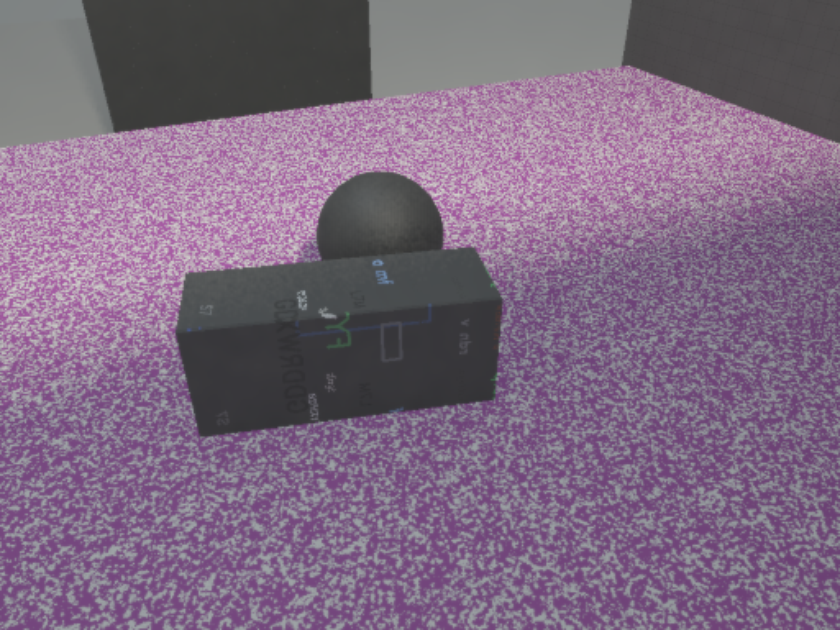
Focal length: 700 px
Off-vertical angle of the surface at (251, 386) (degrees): 0 deg
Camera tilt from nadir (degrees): 56 deg
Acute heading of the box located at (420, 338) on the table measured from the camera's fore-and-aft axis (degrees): 79 deg
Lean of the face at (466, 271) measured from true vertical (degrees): 90 deg
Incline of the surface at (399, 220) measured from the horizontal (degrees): 52 deg
